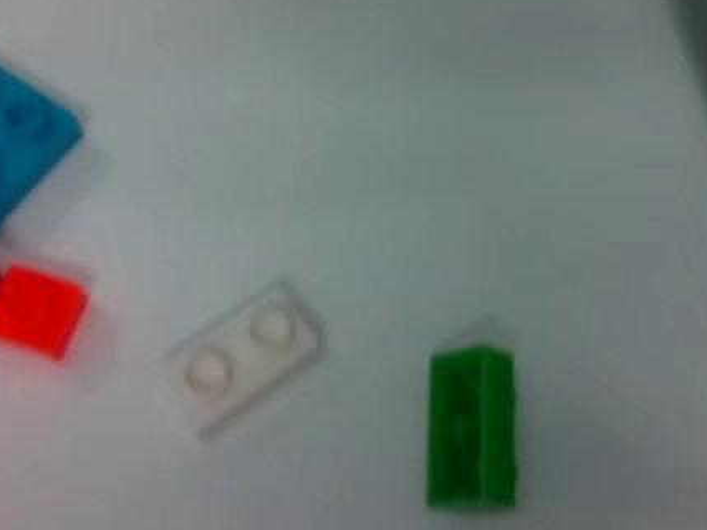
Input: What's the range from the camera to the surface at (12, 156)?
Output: 21.5 centimetres.
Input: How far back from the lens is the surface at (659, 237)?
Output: 23.2 centimetres.
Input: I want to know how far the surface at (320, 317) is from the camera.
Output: 21.9 centimetres.
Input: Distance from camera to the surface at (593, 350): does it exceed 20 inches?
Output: No.
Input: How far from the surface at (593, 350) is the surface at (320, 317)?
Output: 6.1 centimetres.
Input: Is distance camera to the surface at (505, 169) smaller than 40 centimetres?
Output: Yes.
